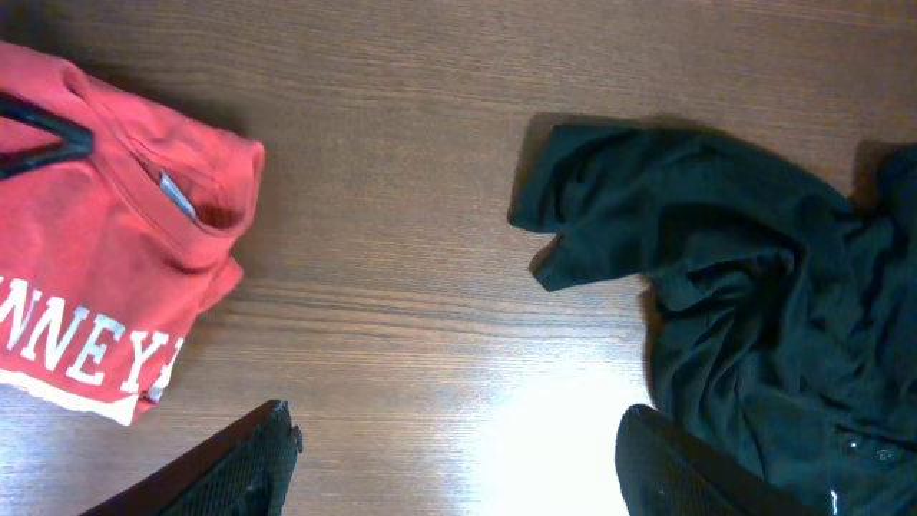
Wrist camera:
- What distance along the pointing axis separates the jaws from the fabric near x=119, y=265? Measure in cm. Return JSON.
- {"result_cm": 18.1}
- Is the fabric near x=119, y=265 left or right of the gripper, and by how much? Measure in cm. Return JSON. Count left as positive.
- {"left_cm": 20.6}
